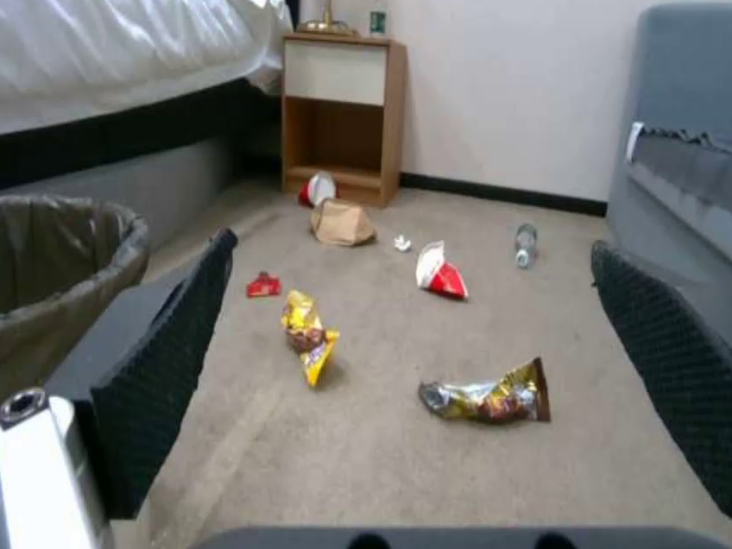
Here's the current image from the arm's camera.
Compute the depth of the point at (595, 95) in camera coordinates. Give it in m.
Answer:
1.40
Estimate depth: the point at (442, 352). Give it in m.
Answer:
0.76
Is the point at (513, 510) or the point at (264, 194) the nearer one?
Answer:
point at (513, 510)
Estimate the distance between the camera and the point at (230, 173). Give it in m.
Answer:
1.53
